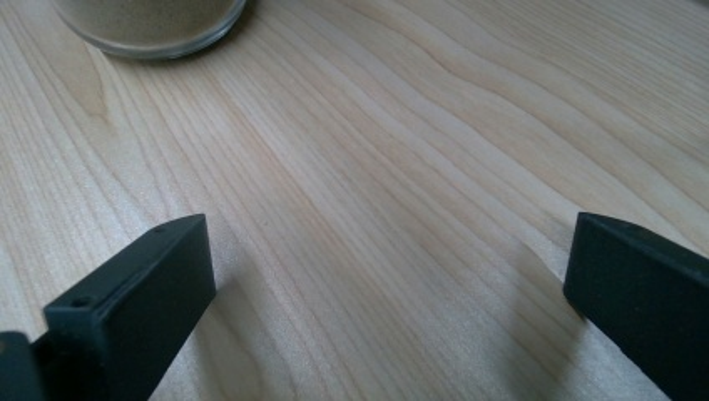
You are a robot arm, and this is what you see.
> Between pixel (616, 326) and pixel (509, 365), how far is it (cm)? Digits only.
3.3
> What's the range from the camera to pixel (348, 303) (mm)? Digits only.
105
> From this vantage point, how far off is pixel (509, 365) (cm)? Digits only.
9.9
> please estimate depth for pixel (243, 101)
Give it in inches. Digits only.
5.5
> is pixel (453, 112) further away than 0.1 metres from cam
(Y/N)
Y
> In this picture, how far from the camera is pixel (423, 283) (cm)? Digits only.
10.9
